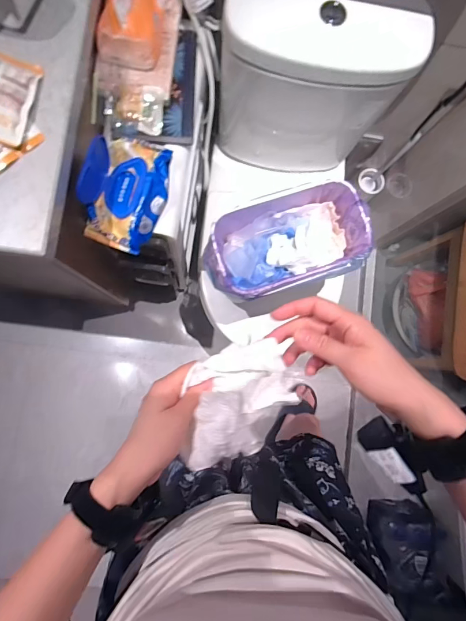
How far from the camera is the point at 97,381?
131.2 centimetres

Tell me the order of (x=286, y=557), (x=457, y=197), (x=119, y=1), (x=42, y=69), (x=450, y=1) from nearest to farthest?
(x=286, y=557)
(x=42, y=69)
(x=119, y=1)
(x=450, y=1)
(x=457, y=197)

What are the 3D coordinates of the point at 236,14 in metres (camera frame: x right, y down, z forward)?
(0.006, -0.503, 0.634)

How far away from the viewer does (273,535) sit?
0.332m

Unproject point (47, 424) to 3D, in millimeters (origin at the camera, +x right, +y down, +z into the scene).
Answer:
(-657, 405, 1273)

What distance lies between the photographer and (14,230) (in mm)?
483

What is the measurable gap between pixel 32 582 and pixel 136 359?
1.078 meters

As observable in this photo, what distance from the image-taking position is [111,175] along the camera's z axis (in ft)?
2.098

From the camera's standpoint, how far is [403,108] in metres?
1.050

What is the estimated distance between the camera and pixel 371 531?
1.258m

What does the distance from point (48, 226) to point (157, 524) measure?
1.277ft

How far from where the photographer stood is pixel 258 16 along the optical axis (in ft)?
2.103

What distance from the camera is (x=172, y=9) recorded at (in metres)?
0.664

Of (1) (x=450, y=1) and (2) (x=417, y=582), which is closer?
(1) (x=450, y=1)

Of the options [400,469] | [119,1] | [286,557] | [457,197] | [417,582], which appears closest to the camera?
[286,557]

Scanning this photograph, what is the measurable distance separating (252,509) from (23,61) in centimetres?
64.3

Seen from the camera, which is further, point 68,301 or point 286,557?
point 68,301

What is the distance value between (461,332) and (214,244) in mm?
746

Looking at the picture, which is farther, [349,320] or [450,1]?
[450,1]

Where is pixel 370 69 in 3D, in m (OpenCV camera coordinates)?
(0.237, -0.417, 0.654)

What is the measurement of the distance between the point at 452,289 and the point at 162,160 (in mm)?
842

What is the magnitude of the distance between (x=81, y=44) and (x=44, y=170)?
195mm

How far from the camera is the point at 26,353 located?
126.3 centimetres
